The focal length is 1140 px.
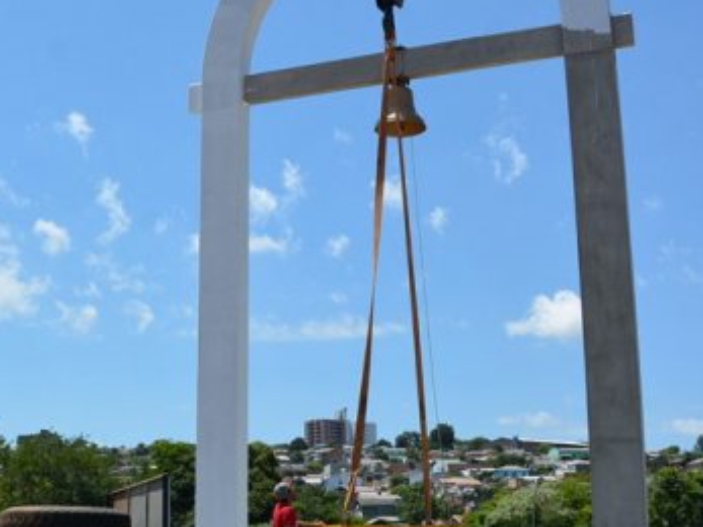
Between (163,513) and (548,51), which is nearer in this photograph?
(163,513)

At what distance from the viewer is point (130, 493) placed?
35.6ft

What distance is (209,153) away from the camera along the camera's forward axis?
1518 centimetres

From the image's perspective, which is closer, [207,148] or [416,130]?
[416,130]

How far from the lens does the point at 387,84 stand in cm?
1268

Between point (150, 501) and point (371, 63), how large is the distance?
22.6 ft

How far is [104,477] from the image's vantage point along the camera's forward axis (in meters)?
49.6

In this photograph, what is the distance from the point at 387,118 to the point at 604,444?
4.39 m

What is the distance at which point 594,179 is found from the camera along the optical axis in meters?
13.6

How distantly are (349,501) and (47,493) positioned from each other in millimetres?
37497

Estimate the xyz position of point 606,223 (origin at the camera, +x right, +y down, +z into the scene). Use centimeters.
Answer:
(293, -45, 1350)

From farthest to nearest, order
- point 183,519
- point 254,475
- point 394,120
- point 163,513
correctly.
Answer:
point 254,475
point 183,519
point 394,120
point 163,513

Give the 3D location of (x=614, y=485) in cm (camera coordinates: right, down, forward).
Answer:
(293, 248, 1296)

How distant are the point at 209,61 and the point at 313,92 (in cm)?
152

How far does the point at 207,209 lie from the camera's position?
1501cm

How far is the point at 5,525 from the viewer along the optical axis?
946cm

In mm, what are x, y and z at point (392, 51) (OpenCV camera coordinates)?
(442, -2369, 12986)

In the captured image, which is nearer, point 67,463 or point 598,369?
point 598,369

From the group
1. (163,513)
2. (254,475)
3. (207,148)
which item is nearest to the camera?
(163,513)

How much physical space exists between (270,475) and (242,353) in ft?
137

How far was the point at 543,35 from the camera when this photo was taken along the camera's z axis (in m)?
14.1

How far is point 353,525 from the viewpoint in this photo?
1256 centimetres

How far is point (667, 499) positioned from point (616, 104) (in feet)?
101
